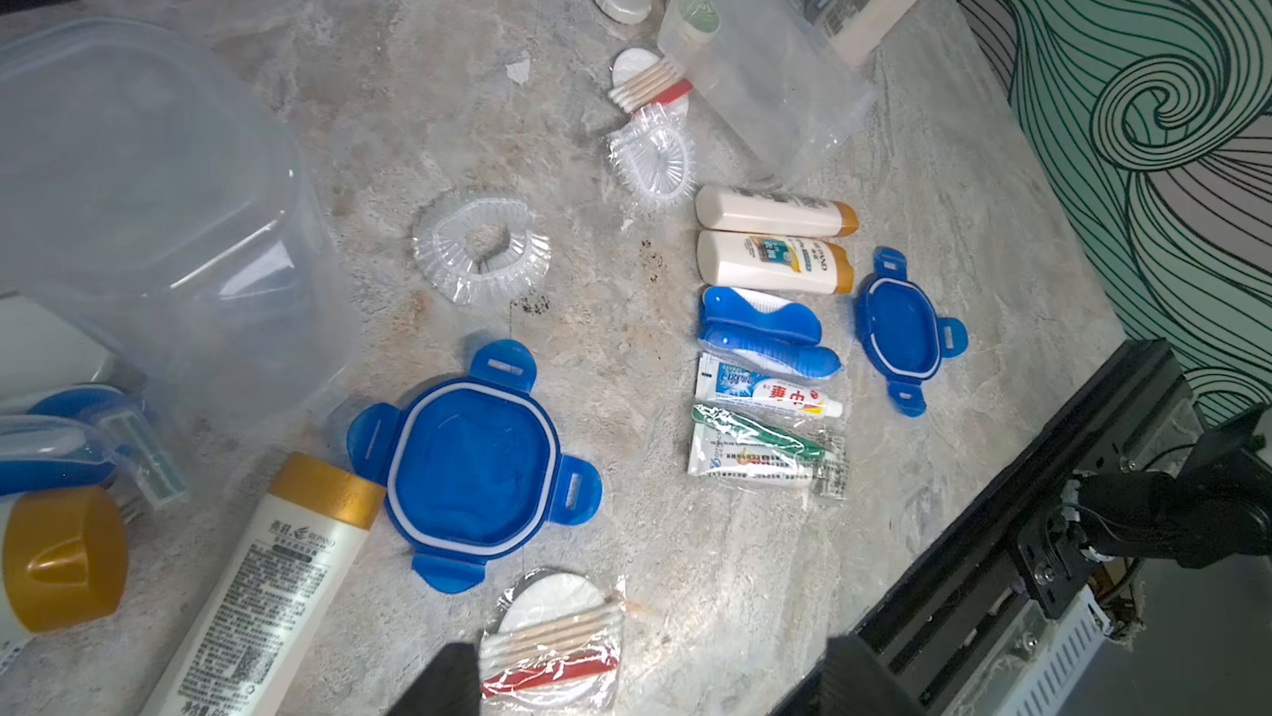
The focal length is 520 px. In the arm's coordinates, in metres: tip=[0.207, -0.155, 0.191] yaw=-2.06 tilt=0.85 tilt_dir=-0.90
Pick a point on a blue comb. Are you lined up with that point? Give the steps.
Blue comb: pixel (755, 310)
Spot straight below the gripper: (496, 575)
Error right in the image ~ 0.160 m
Error up in the image ~ 0.153 m
Image right, in the arm's axes = (cos(yaw), sin(yaw)) = (cos(-2.06), sin(-2.06)) = (-0.470, -0.883)
Image up, in the arm's axes = (-sin(yaw), cos(yaw)) = (0.883, -0.470)
Move = error right * image right + error up * image up = 0.160 * (-0.470, -0.883) + 0.153 * (0.883, -0.470) = (0.060, -0.213) m
Goal = tip + move = (0.207, -0.155) + (0.060, -0.213) = (0.267, -0.368) m
Distance to move = sqrt(0.060**2 + (-0.213)**2) = 0.221 m
Lined up (within 0.02 m)? 0.221 >= 0.02, so no
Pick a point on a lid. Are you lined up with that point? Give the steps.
Lid: pixel (65, 552)
Spot straight below the gripper: (496, 575)
Error right in the image ~ -0.140 m
Error up in the image ~ 0.015 m
Image right, in the arm's axes = (cos(yaw), sin(yaw)) = (cos(-2.06), sin(-2.06)) = (-0.470, -0.883)
Image up, in the arm's axes = (-sin(yaw), cos(yaw)) = (0.883, -0.470)
Move = error right * image right + error up * image up = -0.140 * (-0.470, -0.883) + 0.015 * (0.883, -0.470) = (0.079, 0.117) m
Goal = tip + move = (0.207, -0.155) + (0.079, 0.117) = (0.286, -0.038) m
Distance to move = sqrt(0.079**2 + 0.117**2) = 0.141 m
Lined up (within 0.02 m)? 0.141 >= 0.02, so no
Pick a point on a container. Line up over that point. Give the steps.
Container: pixel (116, 175)
Spot straight below the gripper: (496, 575)
Error right in the image ~ -0.112 m
Error up in the image ~ 0.093 m
Image right, in the arm's axes = (cos(yaw), sin(yaw)) = (cos(-2.06), sin(-2.06)) = (-0.470, -0.883)
Image up, in the arm's axes = (-sin(yaw), cos(yaw)) = (0.883, -0.470)
Move = error right * image right + error up * image up = -0.112 * (-0.470, -0.883) + 0.093 * (0.883, -0.470) = (0.135, 0.055) m
Goal = tip + move = (0.207, -0.155) + (0.135, 0.055) = (0.342, -0.100) m
Distance to move = sqrt(0.135**2 + 0.055**2) = 0.146 m
Lined up already (within 0.02 m)? 0.146 >= 0.02, so no
